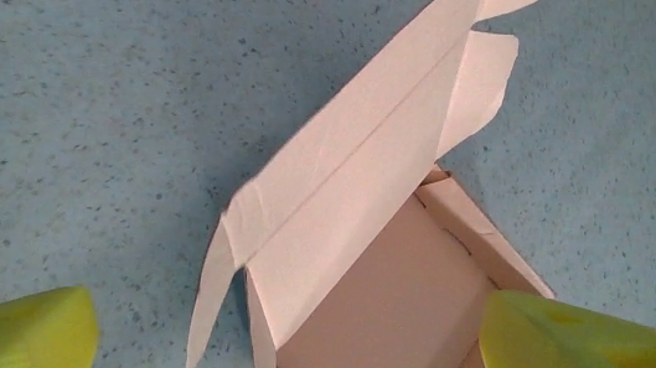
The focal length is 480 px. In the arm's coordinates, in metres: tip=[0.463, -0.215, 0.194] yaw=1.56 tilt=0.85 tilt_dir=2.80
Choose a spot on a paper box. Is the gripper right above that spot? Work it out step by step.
Paper box: at (372, 260)
Going straight down, the gripper lands at: (169, 300)
Error right in the image ≈ 0.122 m
Error up in the image ≈ 0.024 m
Image right, in the arm's axes = (cos(yaw), sin(yaw)) = (cos(1.56), sin(1.56)) = (0.011, 1.000)
Image up, in the arm's axes = (-sin(yaw), cos(yaw)) = (-1.000, 0.011)
Move = error right · image right + error up · image up = 0.122 · (0.011, 1.000) + 0.024 · (-1.000, 0.011) = (-0.023, 0.122) m
Target = tip + move = (0.463, -0.215) + (-0.023, 0.122) = (0.440, -0.093) m
Length of the move = √((-0.023)² + 0.122²) = 0.124 m
Lined up (within 0.02 m)? 0.124 ≥ 0.02, so no
